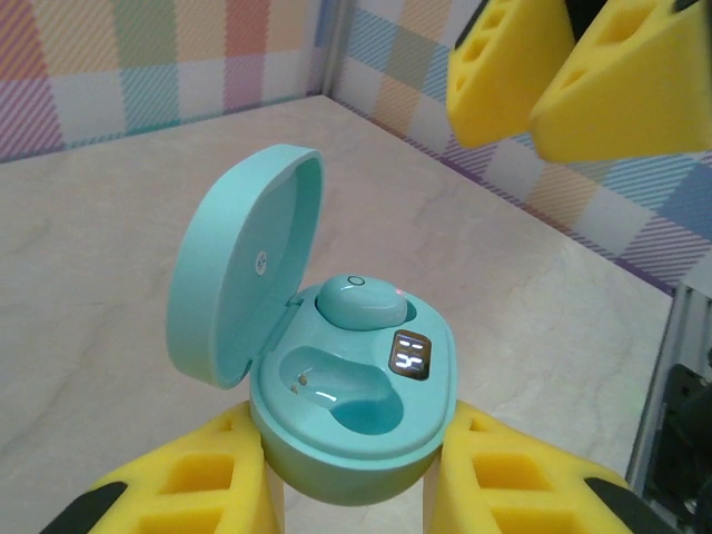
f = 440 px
How far away does the light blue charging case at (356, 417) sit from the point where this was shot? I need it in inches. Answer: 3.2 inches
For pixel (96, 253) and pixel (148, 357), whose distance to the camera is larger? Answer: pixel (96, 253)
Give me the range from the camera to pixel (122, 482). I need it in inches. Answer: 2.4 inches
Camera distance of pixel (142, 79)? I need it in inches. Answer: 24.1 inches
If I'm looking through this camera, how far away is pixel (190, 88)? I need it in inches. Answer: 26.8 inches
How do pixel (403, 110) and pixel (128, 169) compare, which is closer to the camera? Answer: pixel (128, 169)
